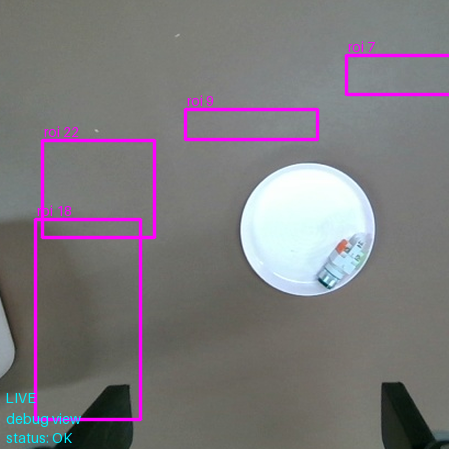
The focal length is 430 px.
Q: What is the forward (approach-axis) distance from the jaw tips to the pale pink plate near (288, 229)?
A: 43.7 centimeters
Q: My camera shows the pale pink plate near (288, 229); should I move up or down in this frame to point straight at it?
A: up
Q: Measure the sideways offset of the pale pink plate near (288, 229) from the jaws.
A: right: 2.0 centimeters
